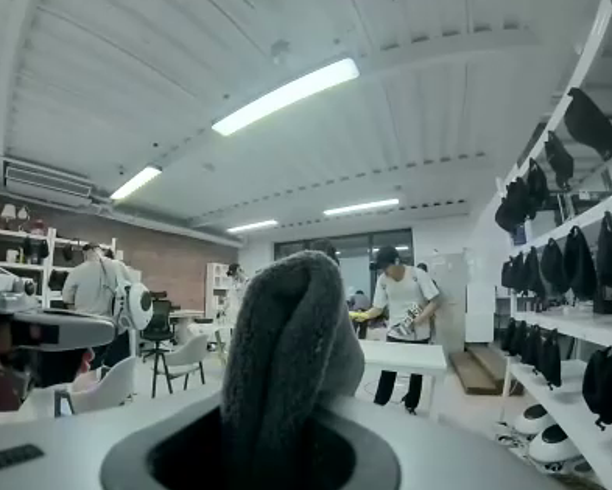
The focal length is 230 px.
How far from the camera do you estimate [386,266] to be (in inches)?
80.43

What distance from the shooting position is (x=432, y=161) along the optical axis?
10.096 feet

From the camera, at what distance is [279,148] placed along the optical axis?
9.047 feet

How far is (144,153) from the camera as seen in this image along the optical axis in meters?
2.417

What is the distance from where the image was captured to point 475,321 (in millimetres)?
3651

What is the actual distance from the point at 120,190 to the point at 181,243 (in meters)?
2.501

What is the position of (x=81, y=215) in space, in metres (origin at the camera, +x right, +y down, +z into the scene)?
(-3.864, -0.635, 2.974)

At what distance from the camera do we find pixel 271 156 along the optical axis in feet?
9.576

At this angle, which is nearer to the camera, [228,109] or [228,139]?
[228,109]

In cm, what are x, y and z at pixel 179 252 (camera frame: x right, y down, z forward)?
(-283.8, 13.8, 479.6)

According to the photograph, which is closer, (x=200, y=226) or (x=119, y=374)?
(x=119, y=374)

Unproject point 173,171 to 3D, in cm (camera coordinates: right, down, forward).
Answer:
(-185.8, -110.2, 297.9)

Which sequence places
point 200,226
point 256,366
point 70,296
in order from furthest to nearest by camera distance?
1. point 200,226
2. point 70,296
3. point 256,366

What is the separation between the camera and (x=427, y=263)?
4.347 metres

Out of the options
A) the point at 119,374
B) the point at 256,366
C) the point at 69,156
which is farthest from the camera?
the point at 69,156

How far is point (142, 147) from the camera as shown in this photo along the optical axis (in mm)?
2302

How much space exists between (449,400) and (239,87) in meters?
3.758

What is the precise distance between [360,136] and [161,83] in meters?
2.076

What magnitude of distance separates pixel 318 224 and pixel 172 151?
136.51 inches

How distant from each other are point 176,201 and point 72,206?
74.75 inches

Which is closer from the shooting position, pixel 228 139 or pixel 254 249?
pixel 228 139

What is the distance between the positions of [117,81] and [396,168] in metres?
3.426

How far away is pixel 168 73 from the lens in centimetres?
148.3
